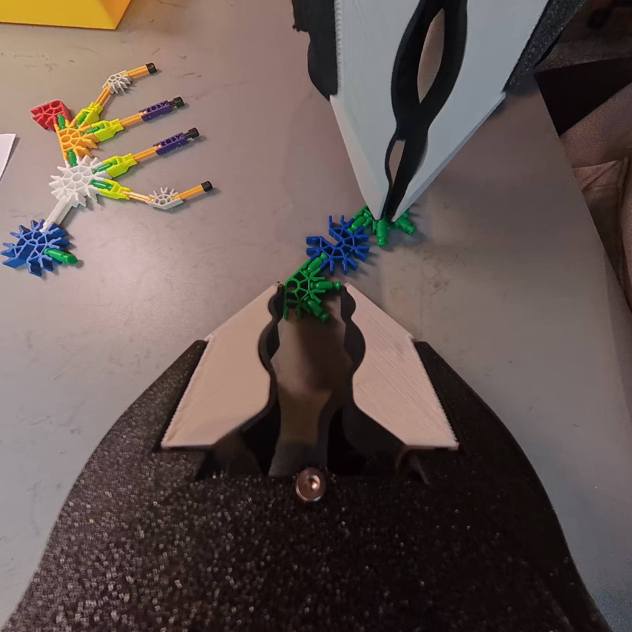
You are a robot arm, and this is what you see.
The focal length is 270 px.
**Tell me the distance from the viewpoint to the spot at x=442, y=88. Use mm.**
97 mm or so.

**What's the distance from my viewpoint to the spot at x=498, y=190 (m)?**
I'd say 0.169 m.

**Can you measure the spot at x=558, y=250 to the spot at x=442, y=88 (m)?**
Around 0.122 m.

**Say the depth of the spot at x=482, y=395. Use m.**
About 0.137 m.

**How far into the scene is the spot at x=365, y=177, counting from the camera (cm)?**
The depth is 12.3 cm.

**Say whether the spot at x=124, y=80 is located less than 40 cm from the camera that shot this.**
Yes.

